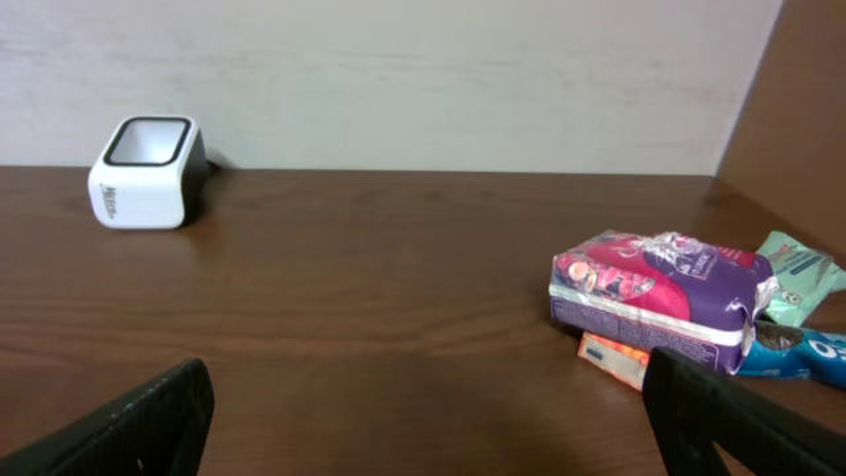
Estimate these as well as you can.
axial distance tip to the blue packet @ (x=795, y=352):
16.8cm.
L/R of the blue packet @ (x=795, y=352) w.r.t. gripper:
Right.
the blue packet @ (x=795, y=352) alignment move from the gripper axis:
Right by 26.3cm, down by 12.7cm.
